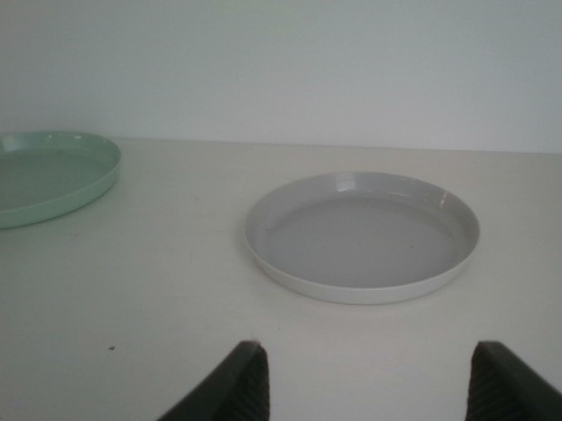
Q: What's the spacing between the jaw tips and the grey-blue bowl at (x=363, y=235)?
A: Approximately 13.9in.
